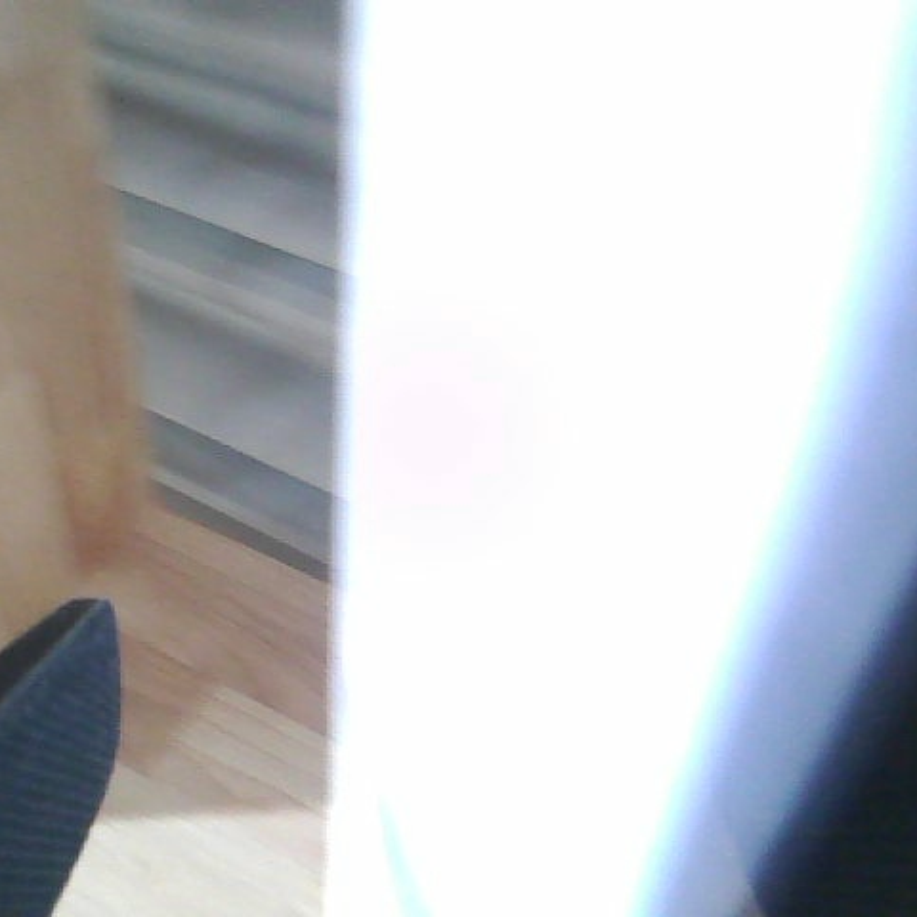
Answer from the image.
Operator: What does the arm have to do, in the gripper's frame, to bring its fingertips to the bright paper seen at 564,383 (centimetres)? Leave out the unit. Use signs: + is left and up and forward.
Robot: [-2, 4, -1]
